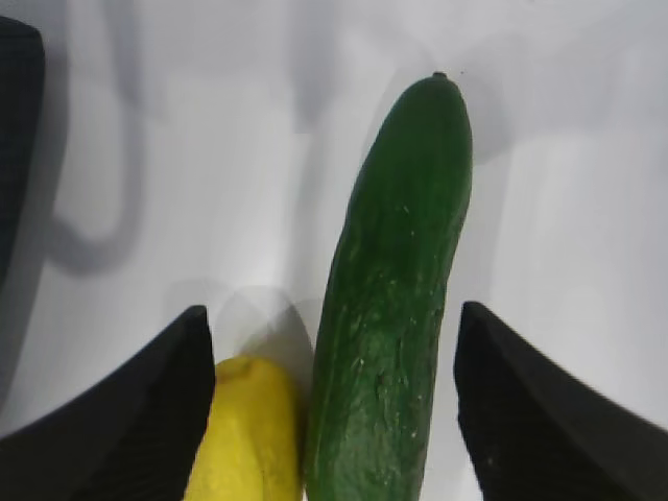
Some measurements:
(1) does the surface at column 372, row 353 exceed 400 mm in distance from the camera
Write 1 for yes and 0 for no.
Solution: 0
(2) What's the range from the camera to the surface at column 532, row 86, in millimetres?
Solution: The surface at column 532, row 86 sits about 176 mm away.
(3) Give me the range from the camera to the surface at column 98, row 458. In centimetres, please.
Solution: Close to 6.4 cm.
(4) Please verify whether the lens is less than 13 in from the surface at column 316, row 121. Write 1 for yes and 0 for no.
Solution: 1
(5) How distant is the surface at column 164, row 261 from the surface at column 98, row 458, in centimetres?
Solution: I get 15.9 cm.
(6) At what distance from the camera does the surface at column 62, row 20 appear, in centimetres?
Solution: Maybe 21.6 cm.
